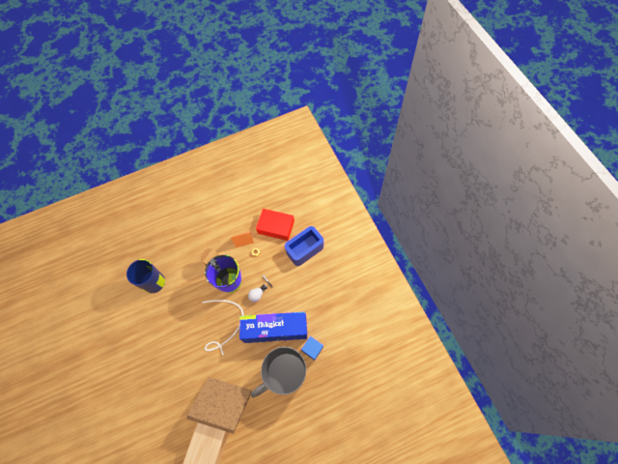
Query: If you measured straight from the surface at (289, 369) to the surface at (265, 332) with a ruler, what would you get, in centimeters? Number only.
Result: 9.0
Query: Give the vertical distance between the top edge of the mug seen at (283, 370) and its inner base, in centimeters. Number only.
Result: 6.0
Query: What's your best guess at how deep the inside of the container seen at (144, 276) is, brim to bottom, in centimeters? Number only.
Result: 6.5
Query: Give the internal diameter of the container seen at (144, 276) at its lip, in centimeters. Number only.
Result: 5.0
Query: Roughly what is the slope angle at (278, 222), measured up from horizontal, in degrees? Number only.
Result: 0
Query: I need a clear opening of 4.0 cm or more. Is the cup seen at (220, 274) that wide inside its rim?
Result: Yes
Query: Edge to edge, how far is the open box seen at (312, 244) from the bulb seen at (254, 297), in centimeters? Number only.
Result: 7.5
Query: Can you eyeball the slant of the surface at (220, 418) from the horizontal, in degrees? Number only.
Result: 35
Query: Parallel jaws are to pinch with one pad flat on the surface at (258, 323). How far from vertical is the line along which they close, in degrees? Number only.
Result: 0
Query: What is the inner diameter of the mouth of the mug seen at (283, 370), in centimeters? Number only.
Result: 7.9
